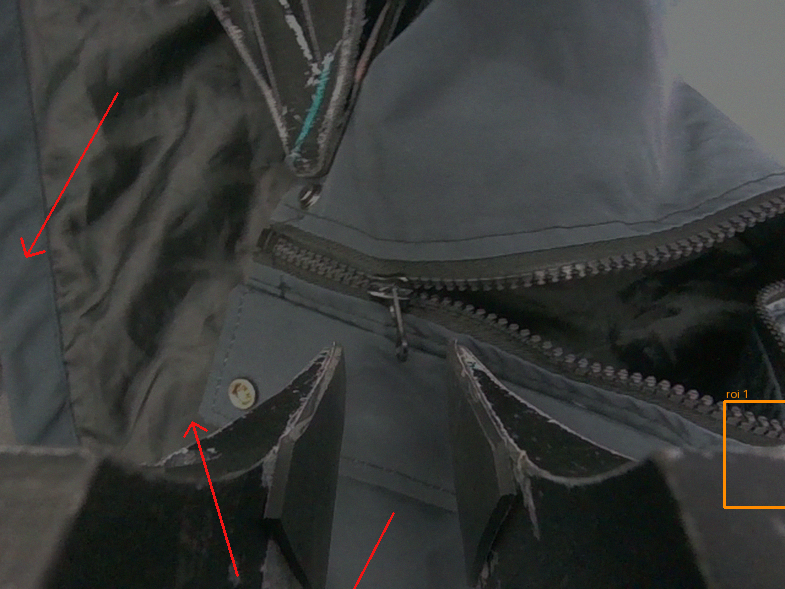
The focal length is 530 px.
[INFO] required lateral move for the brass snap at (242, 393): left
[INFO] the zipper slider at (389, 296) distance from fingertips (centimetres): 3
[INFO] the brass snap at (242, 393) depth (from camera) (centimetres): 18
